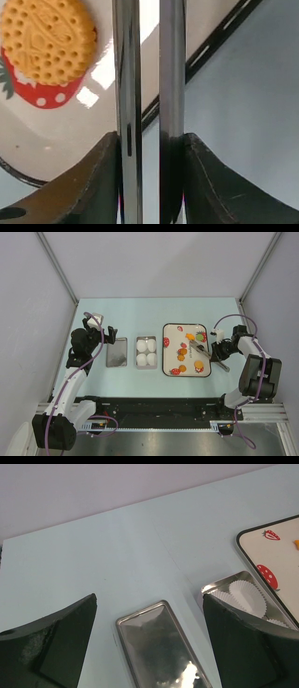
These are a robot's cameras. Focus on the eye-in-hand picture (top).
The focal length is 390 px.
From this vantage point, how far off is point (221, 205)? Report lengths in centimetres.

Approximately 8.0 cm

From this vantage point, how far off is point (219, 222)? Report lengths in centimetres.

Approximately 6.9 cm

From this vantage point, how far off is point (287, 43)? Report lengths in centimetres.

Approximately 16.2 cm

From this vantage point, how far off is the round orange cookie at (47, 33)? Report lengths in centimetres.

Approximately 17.8 cm

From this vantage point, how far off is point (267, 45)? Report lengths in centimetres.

Approximately 16.4 cm

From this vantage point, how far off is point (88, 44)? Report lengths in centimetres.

Approximately 17.7 cm

